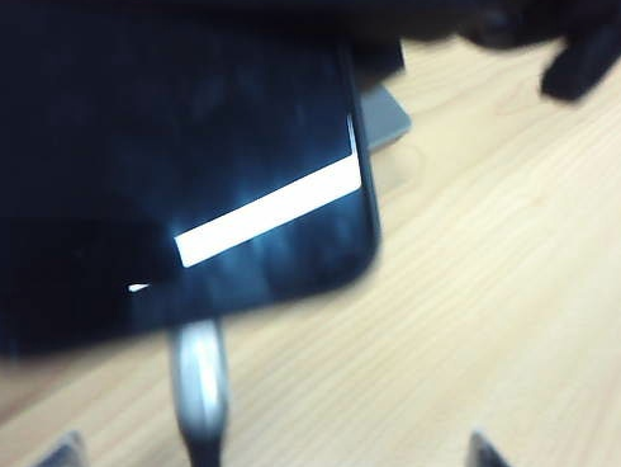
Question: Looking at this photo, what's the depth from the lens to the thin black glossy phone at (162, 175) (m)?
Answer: 0.098 metres

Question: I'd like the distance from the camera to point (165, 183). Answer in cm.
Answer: 9.8 centimetres

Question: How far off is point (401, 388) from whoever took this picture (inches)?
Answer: 8.3 inches

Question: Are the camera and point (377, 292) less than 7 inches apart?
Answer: no

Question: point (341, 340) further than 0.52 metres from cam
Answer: no

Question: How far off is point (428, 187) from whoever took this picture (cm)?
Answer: 27.8 centimetres

